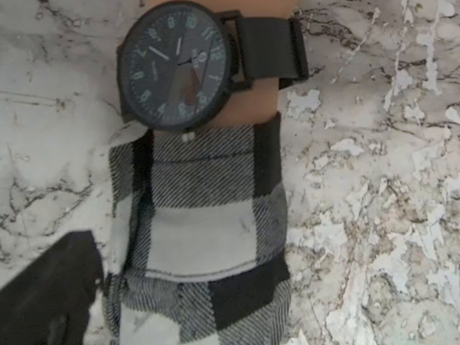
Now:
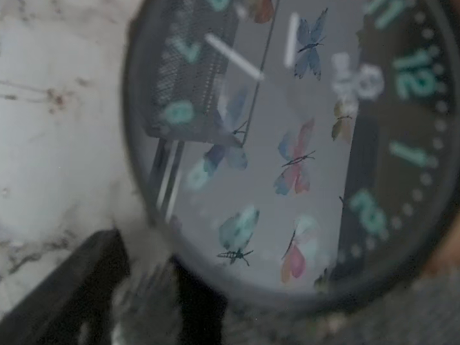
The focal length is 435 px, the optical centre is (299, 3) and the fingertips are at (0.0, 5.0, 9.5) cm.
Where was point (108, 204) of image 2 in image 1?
[86, 161]
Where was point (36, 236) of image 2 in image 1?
[43, 184]
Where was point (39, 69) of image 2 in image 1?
[52, 88]
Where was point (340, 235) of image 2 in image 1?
[193, 107]
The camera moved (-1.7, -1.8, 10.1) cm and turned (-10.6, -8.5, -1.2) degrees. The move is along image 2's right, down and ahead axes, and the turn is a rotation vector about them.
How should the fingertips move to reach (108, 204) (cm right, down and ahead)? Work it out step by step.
Match in image 1: (86, 161)
Lens distortion: small
Corrected for the turn = (86, 161) rotated by (10.6, 8.5, 1.2) degrees = (167, 65)
Shift in y = 65 - 204 = -139 px
Pixels from centre = 65 - 3 = 62 px
Depth = (focal length * move down - pixels from centre * move ahead) / shift = (435 * (-1.8) - 62 * 10.1) / (-139) = (-783 - 626.2) / (-139) = -1409.2 / (-139) = 10.1 cm
Right of the camera ~ -4.5 cm
Down from the camera ~ 4.4 cm
Offset = (right, down, depth) - fingertips = (-4.5, 4.4, 10.1) - (0.0, 5.0, 9.5) = (-4.5, -0.6, 0.6) cm
Would the fingertips close on that exact spot? maybe
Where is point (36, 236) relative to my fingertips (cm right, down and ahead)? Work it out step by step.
Match in image 1: (43, 184)
Lens distortion: small
Corrected for the turn = (43, 184) rotated by (10.6, 8.5, 1.2) degrees = (132, 82)
Shift in y = 82 - 236 = -154 px
Pixels from centre = 82 - 3 = 79 px
Depth = (focal length * move down - pixels from centre * move ahead) / shift = (435 * (-1.8) - 79 * 10.1) / (-154) = (-783 - 797.9) / (-154) = -1580.9 / (-154) = 10.3 cm
Right of the camera ~ -6.3 cm
Down from the camera ~ 5.2 cm
Offset = (right, down, depth) - fingertips = (-6.3, 5.2, 10.3) - (0.0, 5.0, 9.5) = (-6.3, 0.2, 0.8) cm
Would the fingertips close on that exact spot? no
